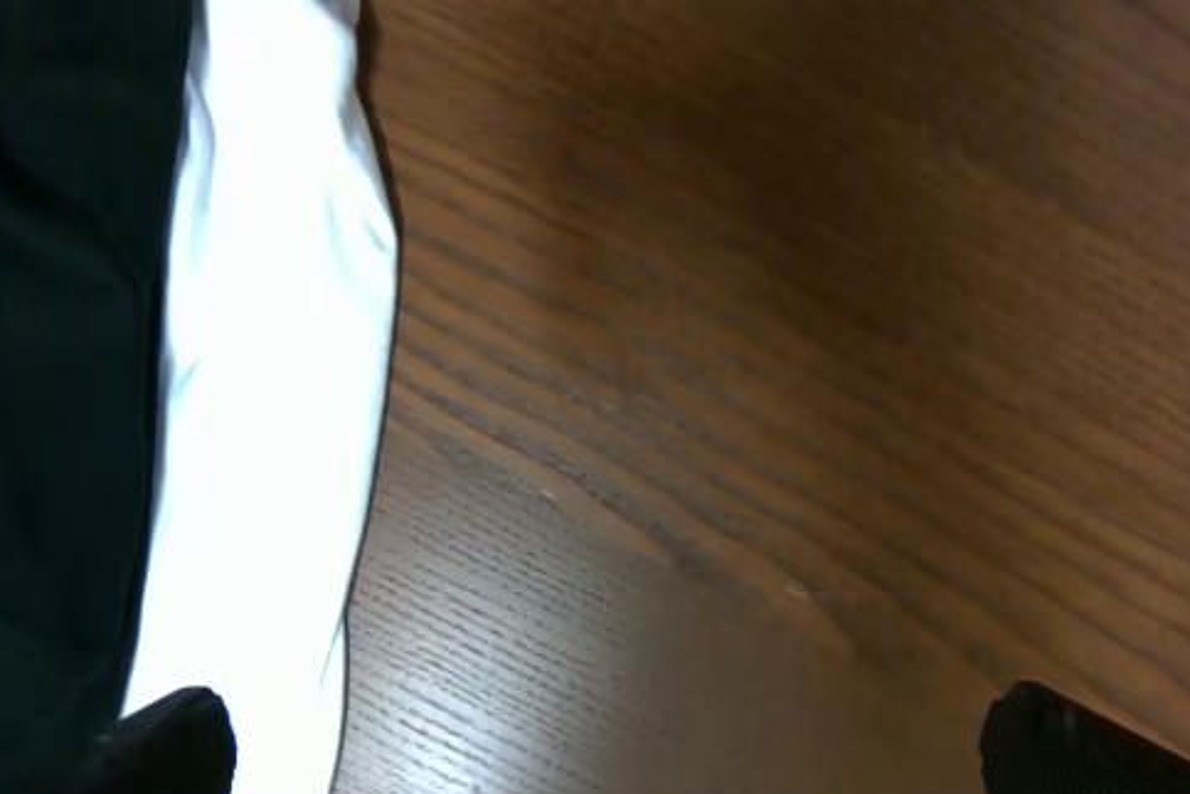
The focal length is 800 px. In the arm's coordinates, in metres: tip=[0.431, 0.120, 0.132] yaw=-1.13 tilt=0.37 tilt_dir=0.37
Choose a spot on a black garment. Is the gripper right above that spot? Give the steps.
Black garment: pixel (1, 112)
Where the gripper would land: (596, 516)
Error right in the picture ≈ -0.153 m
Error up in the picture ≈ 0.107 m
Picture right, in the arm's axes = (cos(yaw), sin(yaw)) = (cos(-1.13), sin(-1.13)) = (0.427, -0.904)
Picture up, in the arm's axes = (-sin(yaw), cos(yaw)) = (0.904, 0.427)
Move = error right × picture right + error up × picture up = -0.153 × (0.427, -0.904) + 0.107 × (0.904, 0.427) = (0.031, 0.184) m
Target = tip + move = (0.431, 0.120) + (0.031, 0.184) = (0.462, 0.304) m
Length of the move = √(0.031² + 0.184²) = 0.187 m
Lined up (within 0.02 m)? 0.187 ≥ 0.02, so no
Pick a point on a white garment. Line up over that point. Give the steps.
White garment: pixel (287, 237)
Where the gripper would land: (596, 516)
Error right in the picture ≈ -0.085 m
Error up in the picture ≈ 0.079 m
Picture right, in the arm's axes = (cos(yaw), sin(yaw)) = (cos(-1.13), sin(-1.13)) = (0.427, -0.904)
Picture up, in the arm's axes = (-sin(yaw), cos(yaw)) = (0.904, 0.427)
Move = error right × picture right + error up × picture up = -0.085 × (0.427, -0.904) + 0.079 × (0.904, 0.427) = (0.035, 0.111) m
Target = tip + move = (0.431, 0.120) + (0.035, 0.111) = (0.466, 0.231) m
Length of the move = √(0.035² + 0.111²) = 0.116 m
Lined up already (within 0.02 m)? 0.116 ≥ 0.02, so no
